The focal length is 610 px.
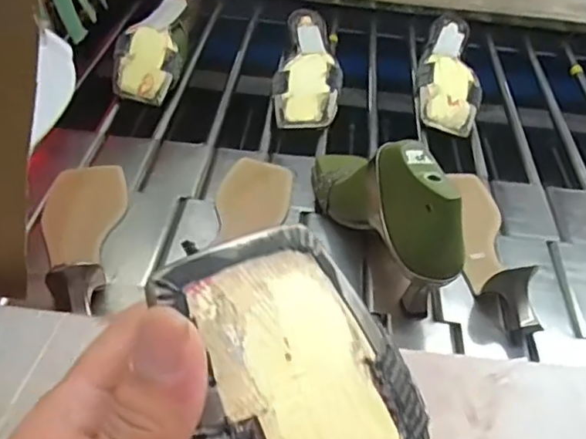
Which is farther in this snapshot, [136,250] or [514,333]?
[136,250]

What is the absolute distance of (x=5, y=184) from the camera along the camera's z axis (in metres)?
0.422

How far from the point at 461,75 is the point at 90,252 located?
51.3 centimetres

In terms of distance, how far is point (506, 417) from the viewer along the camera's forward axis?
0.408 meters

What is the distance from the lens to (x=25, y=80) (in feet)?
1.287

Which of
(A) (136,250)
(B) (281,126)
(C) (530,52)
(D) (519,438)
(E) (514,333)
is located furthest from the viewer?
(C) (530,52)

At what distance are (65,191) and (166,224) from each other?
0.111 m

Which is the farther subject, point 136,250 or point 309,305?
point 136,250

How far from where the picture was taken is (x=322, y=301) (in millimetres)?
200

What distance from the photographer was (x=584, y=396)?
0.430m

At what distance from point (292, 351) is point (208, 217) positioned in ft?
1.428

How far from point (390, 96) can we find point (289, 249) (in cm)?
103.9

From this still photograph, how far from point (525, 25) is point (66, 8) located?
70.6cm

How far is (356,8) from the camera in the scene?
1.028m

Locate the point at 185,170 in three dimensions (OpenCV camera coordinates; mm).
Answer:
(-117, -53, 661)

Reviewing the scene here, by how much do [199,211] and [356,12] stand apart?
0.556 meters

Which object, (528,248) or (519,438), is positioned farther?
(528,248)

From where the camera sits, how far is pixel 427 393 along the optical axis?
409 millimetres

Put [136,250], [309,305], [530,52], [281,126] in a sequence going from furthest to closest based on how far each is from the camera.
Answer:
1. [530,52]
2. [281,126]
3. [136,250]
4. [309,305]

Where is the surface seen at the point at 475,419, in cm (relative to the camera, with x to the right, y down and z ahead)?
(12.2, 13.4, 40.5)

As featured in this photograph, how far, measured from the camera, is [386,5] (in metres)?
1.027

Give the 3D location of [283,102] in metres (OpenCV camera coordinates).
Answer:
(-0.011, -0.143, 0.743)

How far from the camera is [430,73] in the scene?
2.588ft
